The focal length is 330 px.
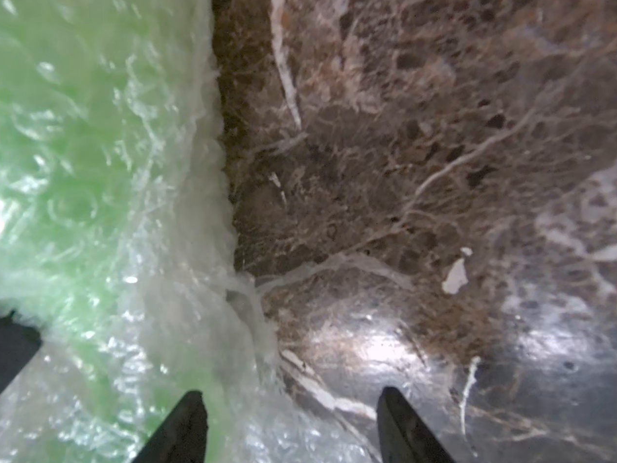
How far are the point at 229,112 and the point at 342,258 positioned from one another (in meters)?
0.064

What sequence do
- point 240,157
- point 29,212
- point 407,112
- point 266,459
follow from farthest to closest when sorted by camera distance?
point 266,459 > point 240,157 > point 407,112 > point 29,212

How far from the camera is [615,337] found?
3.69 inches

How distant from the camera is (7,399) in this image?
0.101 meters

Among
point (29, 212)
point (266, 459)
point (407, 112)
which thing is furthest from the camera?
point (266, 459)

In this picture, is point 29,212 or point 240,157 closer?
point 29,212

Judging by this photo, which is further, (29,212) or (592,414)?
(592,414)

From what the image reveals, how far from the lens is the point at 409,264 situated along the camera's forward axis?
4.27 inches

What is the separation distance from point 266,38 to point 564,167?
9.4cm

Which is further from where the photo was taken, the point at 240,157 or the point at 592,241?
the point at 240,157

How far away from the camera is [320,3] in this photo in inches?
3.91

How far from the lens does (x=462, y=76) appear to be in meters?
0.092

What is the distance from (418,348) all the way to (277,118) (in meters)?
0.087

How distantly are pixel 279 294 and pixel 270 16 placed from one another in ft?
0.300

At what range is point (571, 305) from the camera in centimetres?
9.6

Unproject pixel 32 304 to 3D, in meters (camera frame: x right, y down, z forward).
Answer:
(-0.078, 0.019, 0.089)

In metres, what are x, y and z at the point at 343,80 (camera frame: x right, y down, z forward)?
(0.011, -0.044, 0.102)

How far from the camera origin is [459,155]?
97 mm

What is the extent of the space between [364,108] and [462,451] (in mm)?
111

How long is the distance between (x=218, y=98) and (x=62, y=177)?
0.059 metres

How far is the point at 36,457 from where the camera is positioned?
10.6 centimetres

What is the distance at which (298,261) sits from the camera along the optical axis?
12.2 centimetres

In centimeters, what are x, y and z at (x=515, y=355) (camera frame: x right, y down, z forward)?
(6.2, 3.4, 10.4)
